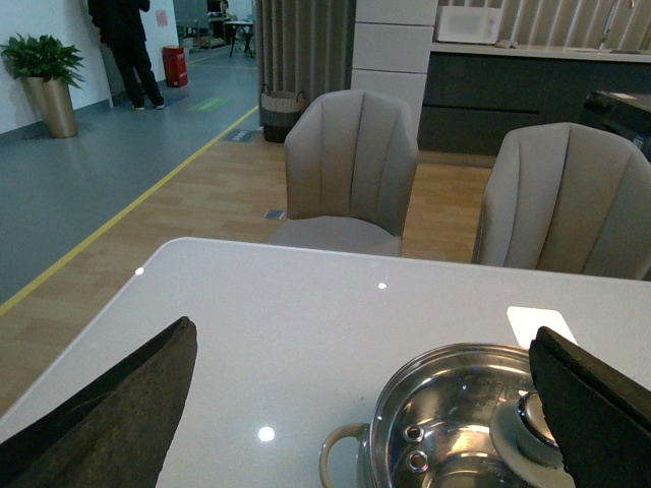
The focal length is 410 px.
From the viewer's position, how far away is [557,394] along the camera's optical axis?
0.291ft

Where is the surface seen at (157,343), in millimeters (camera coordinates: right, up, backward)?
(-36, -20, -86)

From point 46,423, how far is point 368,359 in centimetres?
52.6

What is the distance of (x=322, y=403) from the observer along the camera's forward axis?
0.498 metres

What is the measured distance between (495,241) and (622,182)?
0.336m

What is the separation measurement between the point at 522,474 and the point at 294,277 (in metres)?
0.514

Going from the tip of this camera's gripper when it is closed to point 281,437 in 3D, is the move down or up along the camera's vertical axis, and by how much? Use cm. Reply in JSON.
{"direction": "down", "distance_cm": 19.0}

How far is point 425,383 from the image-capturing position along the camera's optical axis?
1.179 feet

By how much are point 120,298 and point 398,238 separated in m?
1.012

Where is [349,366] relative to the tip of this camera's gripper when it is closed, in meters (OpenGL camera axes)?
(0.024, -0.136, -0.449)

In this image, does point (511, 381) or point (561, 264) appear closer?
point (511, 381)

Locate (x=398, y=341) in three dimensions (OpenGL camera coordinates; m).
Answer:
(0.107, -0.134, -0.597)

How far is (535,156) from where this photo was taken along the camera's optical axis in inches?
42.31

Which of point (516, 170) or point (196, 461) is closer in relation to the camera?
point (196, 461)

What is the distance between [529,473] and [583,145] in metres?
1.056

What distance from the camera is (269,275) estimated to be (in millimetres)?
737

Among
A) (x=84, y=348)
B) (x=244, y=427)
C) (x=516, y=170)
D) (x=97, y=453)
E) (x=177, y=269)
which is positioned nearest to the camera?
(x=97, y=453)

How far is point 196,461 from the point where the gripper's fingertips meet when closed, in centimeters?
41.2

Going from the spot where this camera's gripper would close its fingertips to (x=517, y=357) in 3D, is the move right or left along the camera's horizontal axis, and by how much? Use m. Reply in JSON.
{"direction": "right", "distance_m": 0.171}

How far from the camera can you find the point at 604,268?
110.4 centimetres

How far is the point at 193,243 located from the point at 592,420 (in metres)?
0.821

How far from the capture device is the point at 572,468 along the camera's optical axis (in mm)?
85

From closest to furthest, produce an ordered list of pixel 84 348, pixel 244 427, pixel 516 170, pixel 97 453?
pixel 97 453
pixel 244 427
pixel 84 348
pixel 516 170

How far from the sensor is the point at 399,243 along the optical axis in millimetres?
1437

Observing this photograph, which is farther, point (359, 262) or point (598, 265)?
point (598, 265)

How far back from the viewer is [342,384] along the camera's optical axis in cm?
52.4

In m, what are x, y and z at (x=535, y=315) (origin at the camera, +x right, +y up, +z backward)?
(0.340, -0.106, -0.653)
